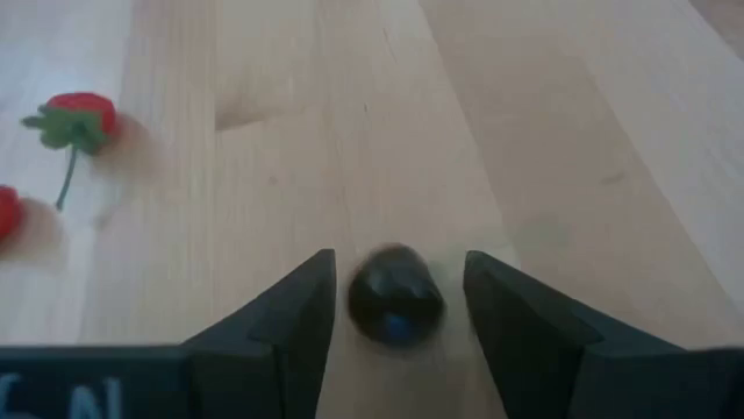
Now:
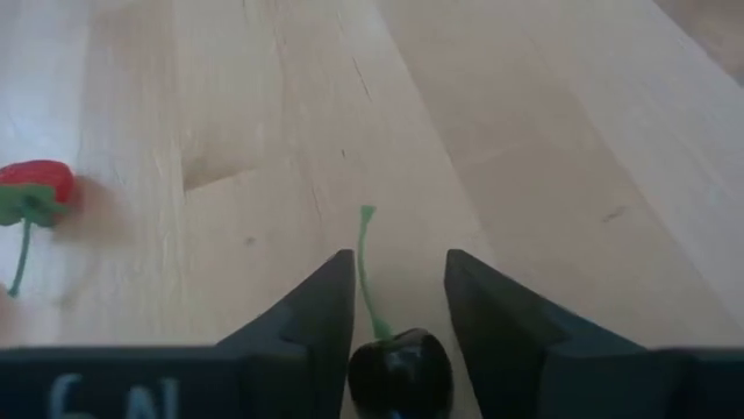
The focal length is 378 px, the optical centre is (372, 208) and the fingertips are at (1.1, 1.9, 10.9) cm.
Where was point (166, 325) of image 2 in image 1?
[191, 252]
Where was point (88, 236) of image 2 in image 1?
[125, 166]
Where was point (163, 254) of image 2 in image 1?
[191, 188]
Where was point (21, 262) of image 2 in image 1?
[66, 183]
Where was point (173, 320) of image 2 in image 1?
[198, 249]
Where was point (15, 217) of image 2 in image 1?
[65, 140]
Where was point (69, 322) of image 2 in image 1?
[103, 242]
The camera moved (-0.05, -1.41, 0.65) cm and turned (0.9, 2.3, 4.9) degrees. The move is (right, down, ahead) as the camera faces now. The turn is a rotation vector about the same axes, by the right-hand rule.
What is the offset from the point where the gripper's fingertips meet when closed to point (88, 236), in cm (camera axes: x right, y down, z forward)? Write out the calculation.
In image 1: (125, 166)
Lens distortion: small
Corrected for the turn = (125, 166) rotated by (-0.9, -2.3, -4.9) degrees = (101, 193)
Shift in y = 193 - 236 = -43 px
Pixels from centre = 193 - 208 = -15 px
Depth = (focal length · move down - pixels from centre · move ahead) / shift = (378 · (-1.41) - (-15) · 0.65) / (-43) = (-532.98 - (-9.75)) / (-43) = -523.23 / (-43) = 12.2 cm
Right of the camera = (x - centre x) · depth / focal length = (88 - 372) · 12.2 / 378 = -9.2 cm
Down from the camera = (y - centre y) · depth / focal length = (236 - 208) · 12.2 / 378 = 0.9 cm
From the fingertips = (right, down, depth) - fingertips = (-9.2, 0.9, 12.2) - (1.1, 1.9, 10.9) = (-10.3, -1.0, 1.3) cm
Between the fingers? no
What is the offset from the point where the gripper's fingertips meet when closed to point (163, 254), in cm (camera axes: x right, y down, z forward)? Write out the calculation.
In image 1: (191, 188)
Lens distortion: small
Corrected for the turn = (191, 188) rotated by (-0.9, -2.3, -4.9) degrees = (171, 210)
Shift in y = 210 - 254 = -44 px
Pixels from centre = 210 - 208 = 2 px
Depth = (focal length · move down - pixels from centre · move ahead) / shift = (378 · (-1.41) - 2 · 0.65) / (-44) = (-532.98 - 1.3) / (-44) = -534.28 / (-44) = 12.1 cm
Right of the camera = (x - centre x) · depth / focal length = (163 - 372) · 12.1 / 378 = -6.7 cm
Down from the camera = (y - centre y) · depth / focal length = (254 - 208) · 12.1 / 378 = 1.5 cm
From the fingertips = (right, down, depth) - fingertips = (-6.7, 1.5, 12.1) - (1.1, 1.9, 10.9) = (-7.8, -0.4, 1.2) cm
Between the fingers? no
